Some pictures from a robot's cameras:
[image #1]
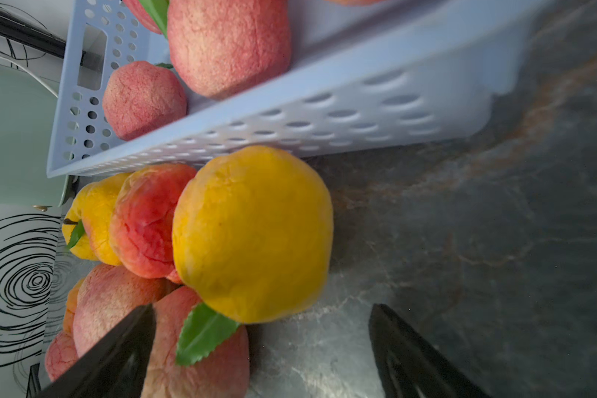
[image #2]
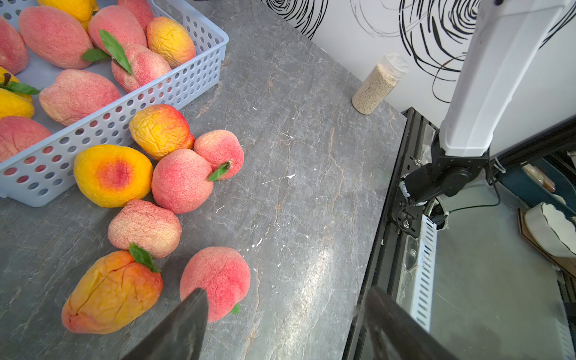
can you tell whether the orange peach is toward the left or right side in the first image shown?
left

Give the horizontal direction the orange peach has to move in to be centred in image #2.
right

